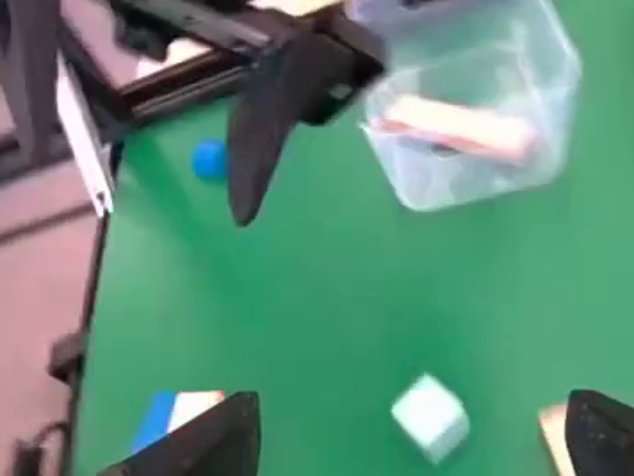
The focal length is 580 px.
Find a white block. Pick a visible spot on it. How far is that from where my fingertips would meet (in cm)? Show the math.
Where the fingertips would meet: at (411, 414), depth ~ 10.9 cm
White block: at (430, 416), depth ~ 30.4 cm
Ahead = object depth - fingertip depth = 30.4 - 10.9 = 19.5 cm
Right of the fingertips ~ 2.9 cm
Down from the fingertips ~ 3.4 cm
Straight-line distance = sqrt(ahead**2 + right**2 + down**2) = sqrt(19.5**2 + 2.9**2 + 3.4**2) = 20.0 cm
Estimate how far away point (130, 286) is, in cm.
47.3
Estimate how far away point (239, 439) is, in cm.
9.0
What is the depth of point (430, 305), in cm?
37.5
